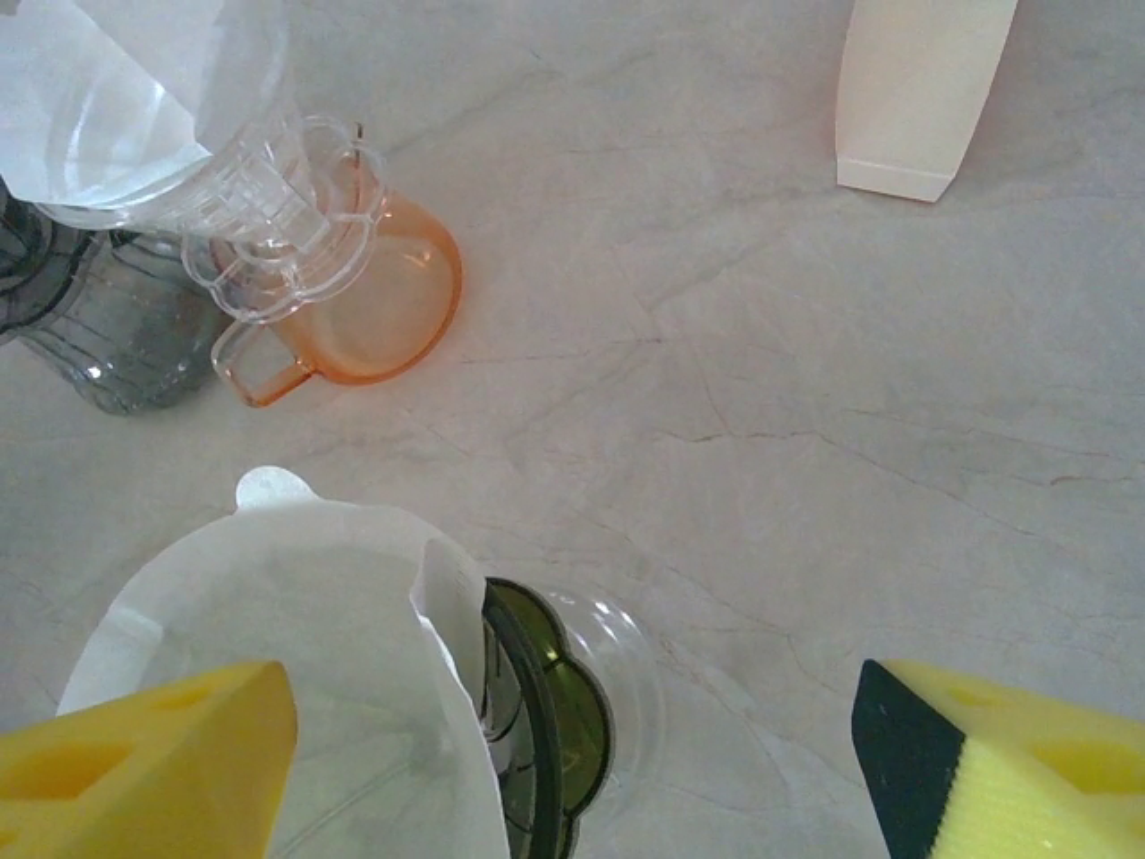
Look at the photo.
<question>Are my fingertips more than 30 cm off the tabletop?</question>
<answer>No</answer>
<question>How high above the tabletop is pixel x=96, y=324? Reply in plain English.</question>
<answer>It's 7.2 cm up.</answer>
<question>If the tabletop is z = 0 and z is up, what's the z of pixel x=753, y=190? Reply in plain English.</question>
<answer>Its height is 0.0 cm.</answer>
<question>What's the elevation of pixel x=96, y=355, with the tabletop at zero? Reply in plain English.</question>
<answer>Its height is 5.5 cm.</answer>
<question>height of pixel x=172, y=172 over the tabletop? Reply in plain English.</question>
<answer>Its height is 17.0 cm.</answer>
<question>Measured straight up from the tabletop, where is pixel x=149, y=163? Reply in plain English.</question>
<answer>Its height is 17.3 cm.</answer>
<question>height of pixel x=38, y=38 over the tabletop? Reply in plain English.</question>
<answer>It's 18.8 cm up.</answer>
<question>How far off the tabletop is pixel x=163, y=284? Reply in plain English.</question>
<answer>Its height is 5.7 cm.</answer>
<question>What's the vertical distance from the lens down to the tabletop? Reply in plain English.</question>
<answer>The camera is at 30.8 cm.</answer>
